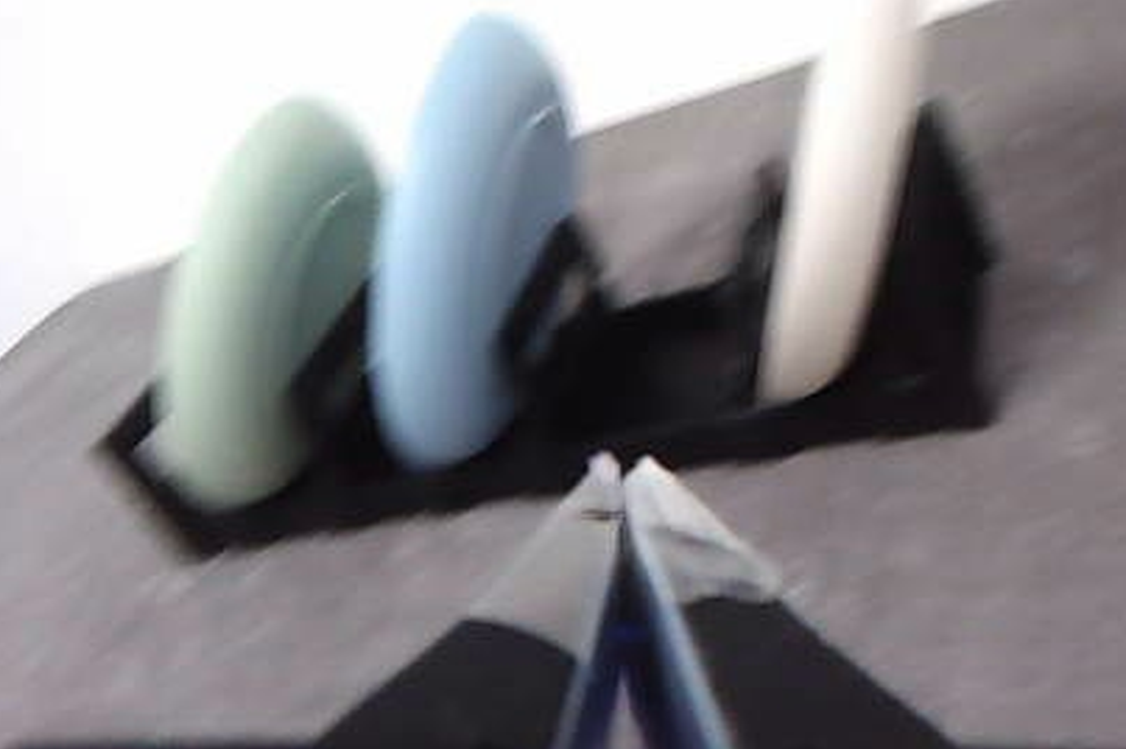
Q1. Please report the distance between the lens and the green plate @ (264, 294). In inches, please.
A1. The green plate @ (264, 294) appears at a camera distance of 20.5 in.

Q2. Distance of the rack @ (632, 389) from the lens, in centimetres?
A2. In this image, the depth of the rack @ (632, 389) is roughly 56.6 cm.

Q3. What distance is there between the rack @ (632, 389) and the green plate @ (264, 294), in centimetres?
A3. A string stretched from the rack @ (632, 389) to the green plate @ (264, 294) would measure 16.5 cm.

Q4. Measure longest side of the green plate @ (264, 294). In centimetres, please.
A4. Physically, the green plate @ (264, 294) is about 19.5 cm in length.

